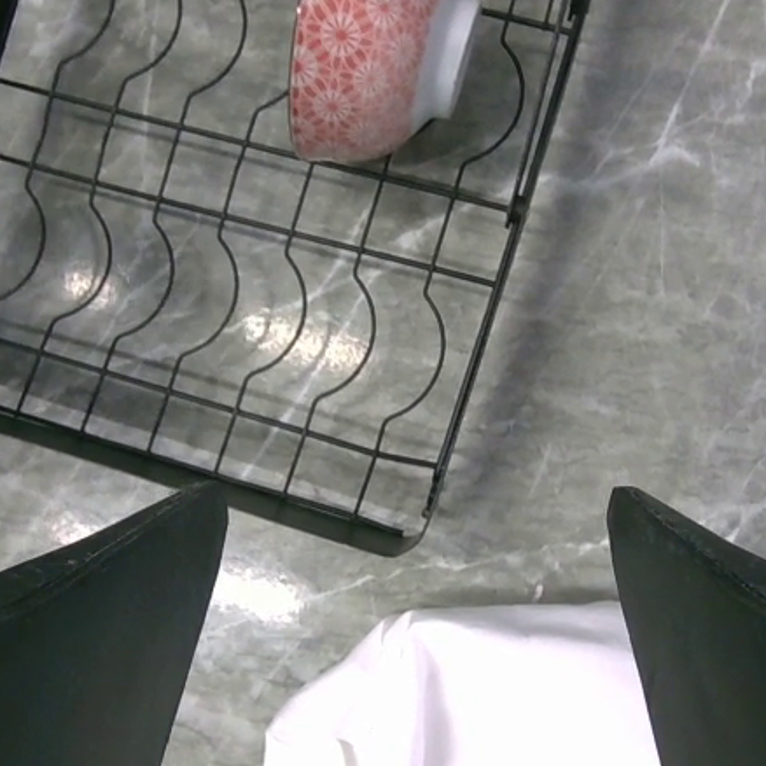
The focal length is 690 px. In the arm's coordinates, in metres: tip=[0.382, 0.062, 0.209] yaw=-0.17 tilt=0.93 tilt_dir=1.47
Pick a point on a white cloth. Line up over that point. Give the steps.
White cloth: pixel (490, 721)
Going straight down, the gripper lands at: (468, 474)
Gap right in the image ≈ 0.012 m
Gap up in the image ≈ -0.116 m
Image right, in the arm's axes = (cos(yaw), sin(yaw)) = (cos(-0.17), sin(-0.17)) = (0.986, -0.169)
Image up, in the arm's axes = (-sin(yaw), cos(yaw)) = (0.169, 0.986)
Move = gap right × image right + gap up × image up = 0.012 × (0.986, -0.169) + (-0.116) × (0.169, 0.986) = (-0.008, -0.116) m
New position = tip + move = (0.382, 0.062) + (-0.008, -0.116) = (0.374, -0.054) m
Distance to move = √((-0.008)² + (-0.116)²) = 0.116 m
Lined up already (within 0.02 m)? 0.116 ≥ 0.02, so no
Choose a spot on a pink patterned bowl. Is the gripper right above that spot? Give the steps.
Pink patterned bowl: pixel (378, 65)
Going straight down, the gripper lands at: (468, 474)
Gap right in the image ≈ -0.026 m
Gap up in the image ≈ 0.152 m
Image right, in the arm's axes = (cos(yaw), sin(yaw)) = (cos(-0.17), sin(-0.17)) = (0.986, -0.169)
Image up, in the arm's axes = (-sin(yaw), cos(yaw)) = (0.169, 0.986)
Move = gap right × image right + gap up × image up = -0.026 × (0.986, -0.169) + 0.152 × (0.169, 0.986) = (0.000, 0.154) m
New position = tip + move = (0.382, 0.062) + (0.000, 0.154) = (0.382, 0.216) m
Distance to move = √(0.000² + 0.154²) = 0.154 m
Lined up (within 0.02 m)? 0.154 ≥ 0.02, so no
